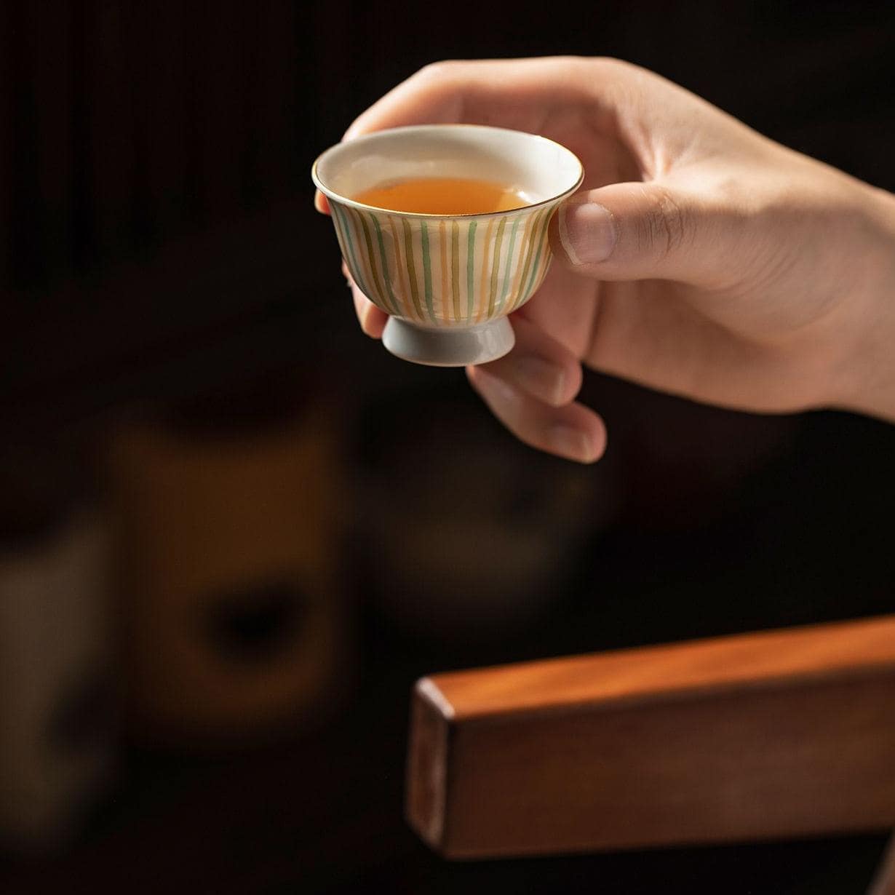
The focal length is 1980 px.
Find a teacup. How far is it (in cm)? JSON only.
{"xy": [446, 251], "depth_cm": 43.8}
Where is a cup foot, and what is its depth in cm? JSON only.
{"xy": [448, 343], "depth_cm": 47.6}
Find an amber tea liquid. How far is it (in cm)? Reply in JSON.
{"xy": [443, 197], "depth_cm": 47.5}
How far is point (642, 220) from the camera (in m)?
0.456
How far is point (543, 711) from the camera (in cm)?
42.4
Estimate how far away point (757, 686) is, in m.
0.437
